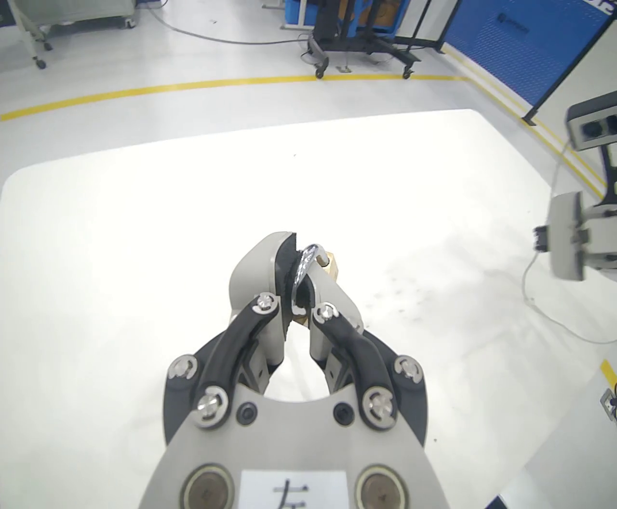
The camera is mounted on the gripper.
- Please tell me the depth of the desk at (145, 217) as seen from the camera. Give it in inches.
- 11.8in
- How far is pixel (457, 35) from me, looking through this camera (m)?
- 2.533m
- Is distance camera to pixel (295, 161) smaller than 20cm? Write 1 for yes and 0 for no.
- 0
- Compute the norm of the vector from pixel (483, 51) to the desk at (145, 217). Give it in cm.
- 384.7cm
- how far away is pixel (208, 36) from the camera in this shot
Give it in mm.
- 2093mm
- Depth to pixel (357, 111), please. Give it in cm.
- 179.5cm
